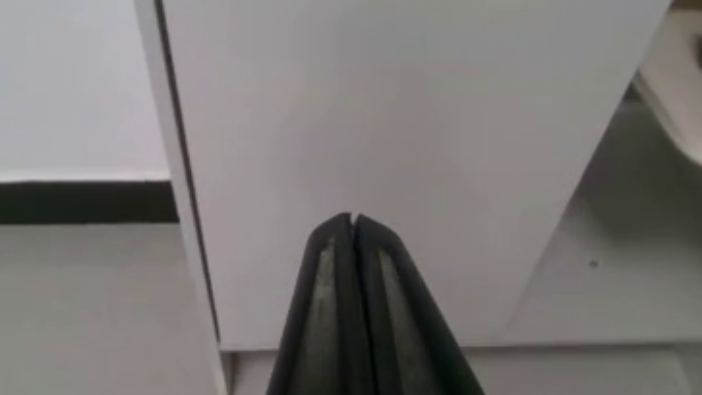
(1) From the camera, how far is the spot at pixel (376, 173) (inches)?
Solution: Estimated at 12.9 inches.
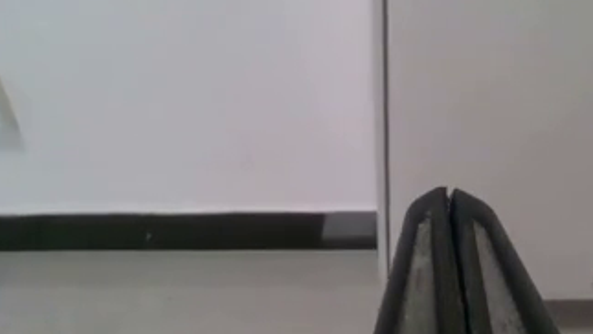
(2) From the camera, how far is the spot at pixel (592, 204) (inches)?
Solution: Estimated at 20.2 inches.
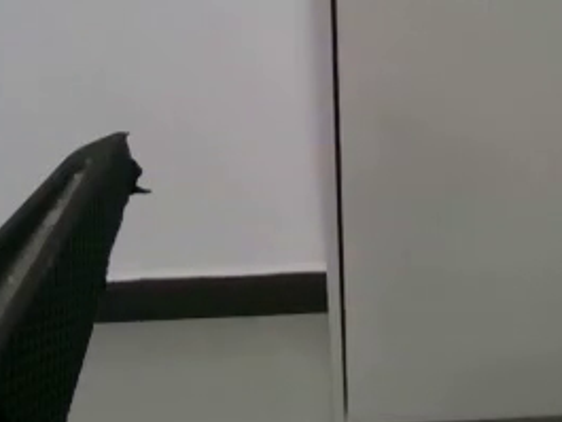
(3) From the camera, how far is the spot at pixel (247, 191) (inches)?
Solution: Estimated at 27.3 inches.
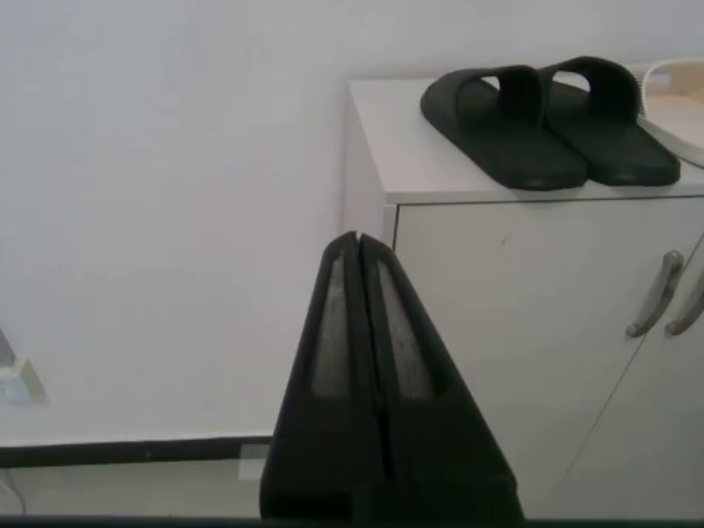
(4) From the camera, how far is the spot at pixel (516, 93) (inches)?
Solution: Estimated at 14.9 inches.
